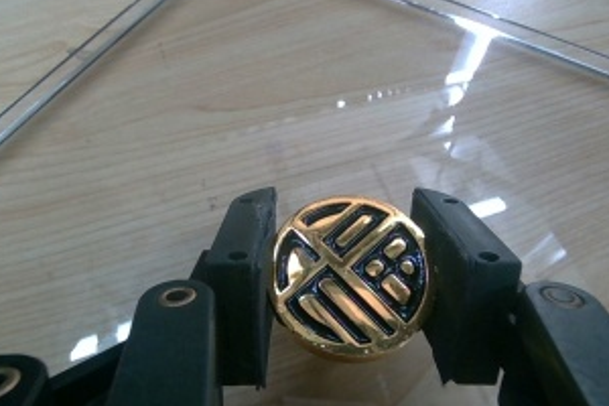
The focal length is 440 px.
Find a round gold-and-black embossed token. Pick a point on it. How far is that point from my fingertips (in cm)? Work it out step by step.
Where the fingertips would meet: at (340, 240), depth ≈ 11.4 cm
Round gold-and-black embossed token: at (352, 299), depth ≈ 8.2 cm
Forward = object depth - fingertip depth = 8.2 - 11.4 = -3.2 cm
Right of the fingertips ≈ 0.0 cm
Down from the fingertips ≈ 0.9 cm
Total distance = √(forward² + right² + down²) = √((-3.2)² + 0.0² + 0.9²) = 3.3 cm
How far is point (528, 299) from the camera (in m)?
0.069
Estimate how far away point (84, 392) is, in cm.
6.5
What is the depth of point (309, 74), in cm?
16.3
